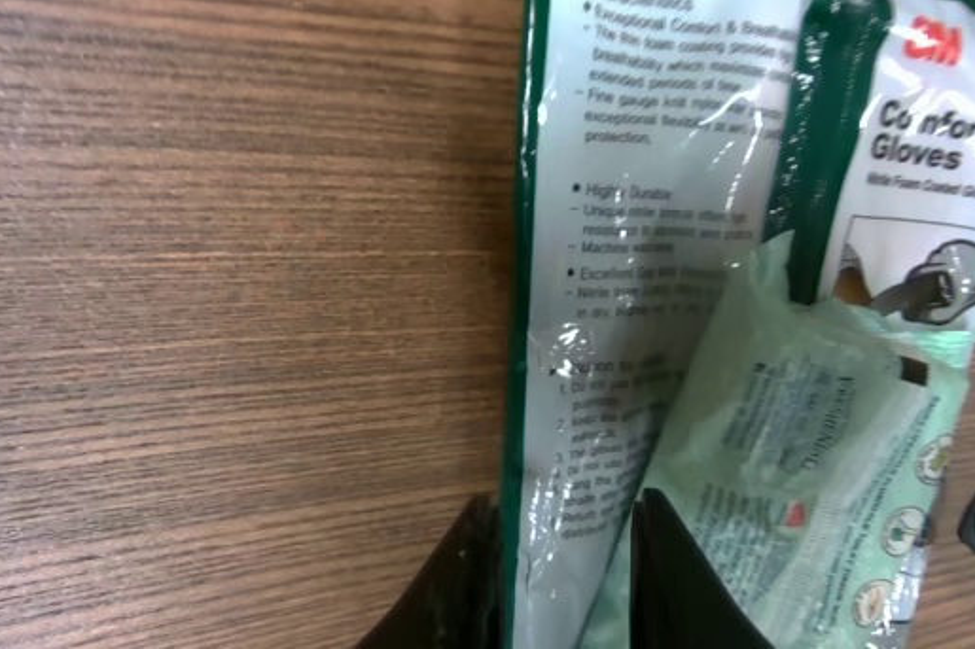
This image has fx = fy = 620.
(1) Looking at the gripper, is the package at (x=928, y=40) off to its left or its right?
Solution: right
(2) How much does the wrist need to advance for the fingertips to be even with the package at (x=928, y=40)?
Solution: 6.7 centimetres
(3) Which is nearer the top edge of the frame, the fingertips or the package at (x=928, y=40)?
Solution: the package at (x=928, y=40)
